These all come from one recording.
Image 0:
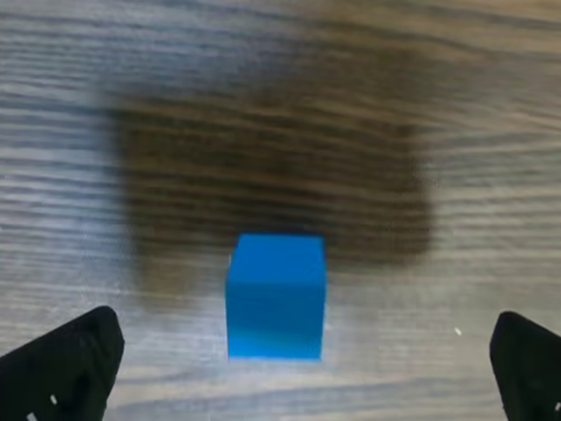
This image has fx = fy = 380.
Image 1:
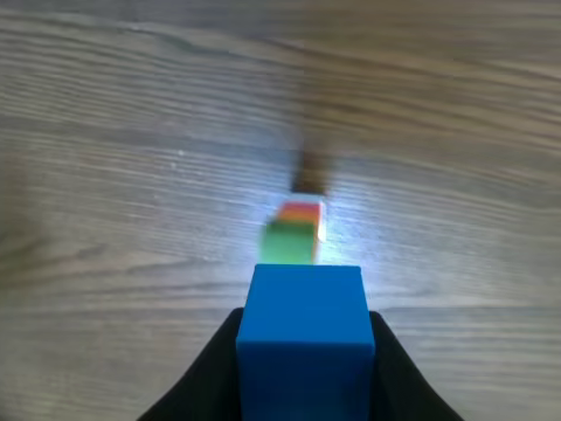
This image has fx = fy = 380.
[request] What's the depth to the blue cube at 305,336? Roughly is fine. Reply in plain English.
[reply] That's 0.08 m.
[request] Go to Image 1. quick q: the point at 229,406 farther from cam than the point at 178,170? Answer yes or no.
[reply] no
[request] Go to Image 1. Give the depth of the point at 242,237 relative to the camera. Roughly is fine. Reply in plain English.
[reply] 0.29 m, roughly.
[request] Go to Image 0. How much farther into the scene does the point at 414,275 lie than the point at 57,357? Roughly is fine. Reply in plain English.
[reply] The point at 414,275 is farther by 0.05 m.
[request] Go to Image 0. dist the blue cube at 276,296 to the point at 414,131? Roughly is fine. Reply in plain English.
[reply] Straight line: 0.06 m.
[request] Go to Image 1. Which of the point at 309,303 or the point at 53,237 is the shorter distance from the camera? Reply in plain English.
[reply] the point at 309,303
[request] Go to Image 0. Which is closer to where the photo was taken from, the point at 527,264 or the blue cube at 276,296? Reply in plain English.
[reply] The blue cube at 276,296 is nearer.
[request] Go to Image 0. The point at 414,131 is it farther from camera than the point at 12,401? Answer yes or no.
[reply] yes
